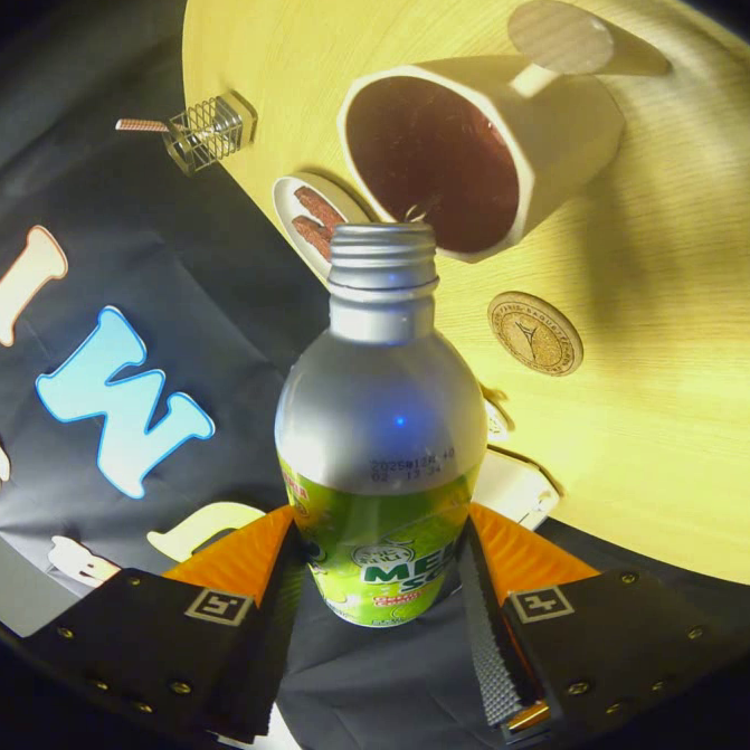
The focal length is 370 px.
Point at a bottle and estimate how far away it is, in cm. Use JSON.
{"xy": [379, 424], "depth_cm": 8.4}
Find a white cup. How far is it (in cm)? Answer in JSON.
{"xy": [558, 125], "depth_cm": 9.4}
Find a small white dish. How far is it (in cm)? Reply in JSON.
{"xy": [295, 181], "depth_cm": 38.0}
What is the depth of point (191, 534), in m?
0.640
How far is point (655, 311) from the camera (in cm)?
21.4
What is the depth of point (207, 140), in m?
0.340
